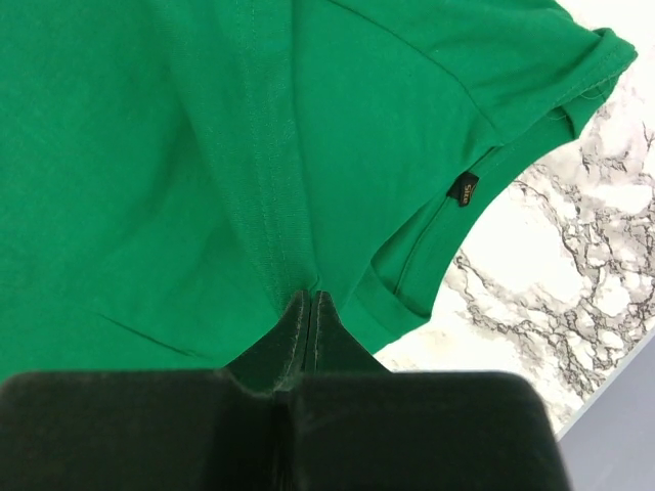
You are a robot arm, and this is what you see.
> Seen from the camera, which is farther off, pixel (266,100) or pixel (559,327)?
pixel (559,327)
> Seen from the camera, which is farther off, pixel (511,171) or pixel (94,93)?
pixel (511,171)
> Find the depth of pixel (74,57). (in centimetres)
18.5 centimeters
> How far off is pixel (533,119) from whoever took this picture? (in centimetres)
20.8 centimeters
> What's the length of the vector from pixel (511,171) to pixel (94,93)? (in centimetres)
22.2 centimeters
> Straight-line distance, pixel (266,100) to pixel (533,119)? (in centimetres)
13.8 centimeters
> Estimate the distance between the camera and pixel (306,34). (in centimetres)
19.1 centimeters
